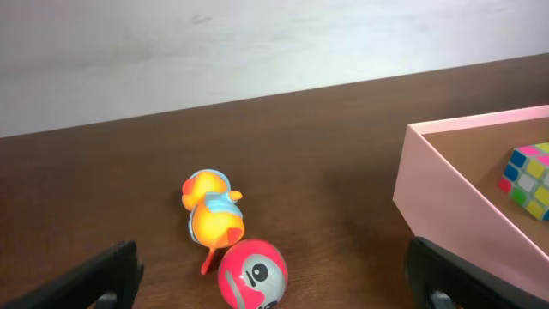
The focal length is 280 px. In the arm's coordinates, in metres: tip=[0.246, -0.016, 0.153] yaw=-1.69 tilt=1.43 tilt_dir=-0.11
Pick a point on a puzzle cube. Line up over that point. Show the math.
Puzzle cube: pixel (525, 179)
Spot straight below the gripper: below the picture
Offset right in the picture ~ 0.249 m
Offset up in the picture ~ 0.164 m
Picture right, in the arm's axes = (cos(yaw), sin(yaw)) = (cos(-1.69), sin(-1.69)) = (-0.119, -0.993)
Picture up, in the arm's axes = (-sin(yaw), cos(yaw)) = (0.993, -0.119)
Move = offset right * picture right + offset up * picture up = 0.249 * (-0.119, -0.993) + 0.164 * (0.993, -0.119) = (0.133, -0.267) m
Goal = tip + move = (0.246, -0.016) + (0.133, -0.267) = (0.379, -0.283) m
Length of the move = sqrt(0.133**2 + (-0.267)**2) = 0.298 m
Already lined up (within 0.02 m)? 0.298 >= 0.02, so no
